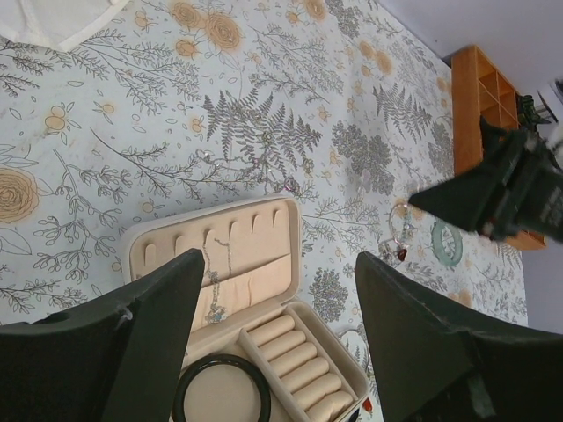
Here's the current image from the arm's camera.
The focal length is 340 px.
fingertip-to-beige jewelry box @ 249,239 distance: 15.7 centimetres
